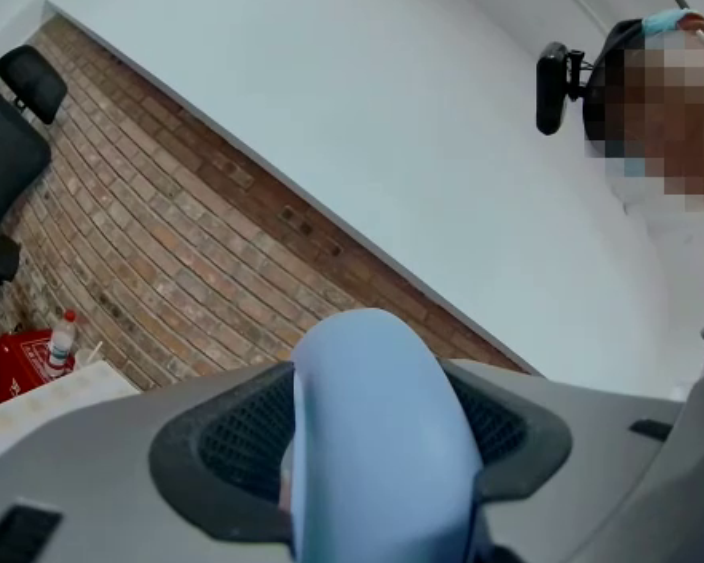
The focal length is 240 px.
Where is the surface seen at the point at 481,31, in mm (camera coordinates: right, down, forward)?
(794, -1528, 892)

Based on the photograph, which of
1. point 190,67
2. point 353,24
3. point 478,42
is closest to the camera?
point 190,67

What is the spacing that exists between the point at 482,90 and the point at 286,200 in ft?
3.458

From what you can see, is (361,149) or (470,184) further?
(470,184)

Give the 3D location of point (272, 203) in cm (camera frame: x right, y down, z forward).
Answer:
(-26.4, -25.1, 74.5)

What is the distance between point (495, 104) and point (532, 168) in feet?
1.179

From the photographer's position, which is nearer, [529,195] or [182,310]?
[182,310]

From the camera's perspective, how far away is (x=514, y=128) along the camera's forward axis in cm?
87.0

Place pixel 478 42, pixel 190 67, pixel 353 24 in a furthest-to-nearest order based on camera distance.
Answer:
pixel 478 42
pixel 353 24
pixel 190 67

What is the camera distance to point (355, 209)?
66.6 centimetres

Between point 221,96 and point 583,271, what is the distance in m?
1.748

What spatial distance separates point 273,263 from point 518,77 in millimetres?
1676

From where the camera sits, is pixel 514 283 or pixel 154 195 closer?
pixel 154 195

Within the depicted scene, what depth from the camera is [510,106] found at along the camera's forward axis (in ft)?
2.876

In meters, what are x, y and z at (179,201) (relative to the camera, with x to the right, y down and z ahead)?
(-0.567, -0.243, 0.674)

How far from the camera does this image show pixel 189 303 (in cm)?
68.2

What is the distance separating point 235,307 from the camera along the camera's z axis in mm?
716

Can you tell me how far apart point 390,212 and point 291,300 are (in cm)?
40.9

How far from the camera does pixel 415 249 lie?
711 millimetres

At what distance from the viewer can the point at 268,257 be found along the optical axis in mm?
741

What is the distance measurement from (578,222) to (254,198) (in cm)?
155.7

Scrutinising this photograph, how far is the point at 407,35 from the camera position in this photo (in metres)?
0.745

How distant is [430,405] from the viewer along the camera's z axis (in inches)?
3.59
